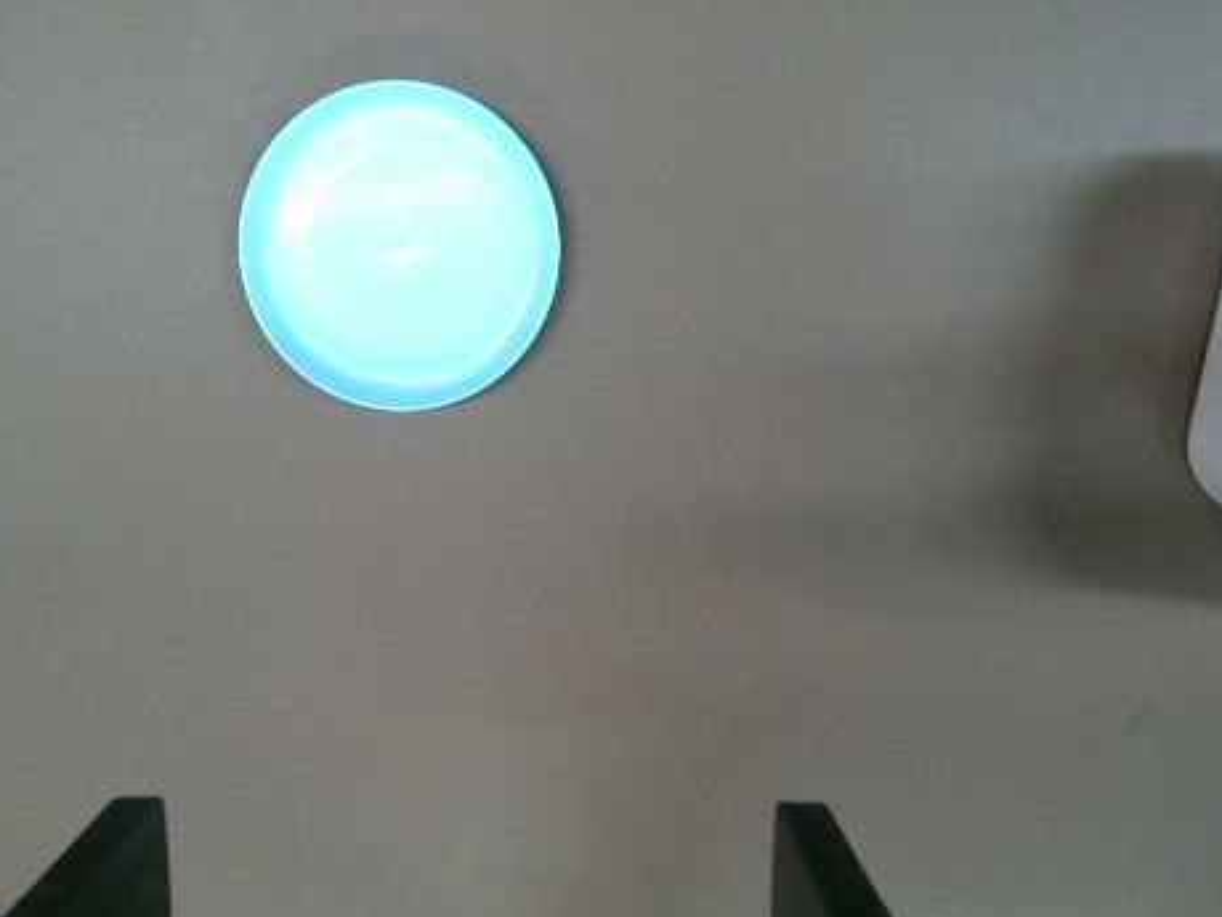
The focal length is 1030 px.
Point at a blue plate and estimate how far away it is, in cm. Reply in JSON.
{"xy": [399, 235], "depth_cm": 59.3}
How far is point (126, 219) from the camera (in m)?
0.607
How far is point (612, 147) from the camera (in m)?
0.584
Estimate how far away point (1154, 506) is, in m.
0.611
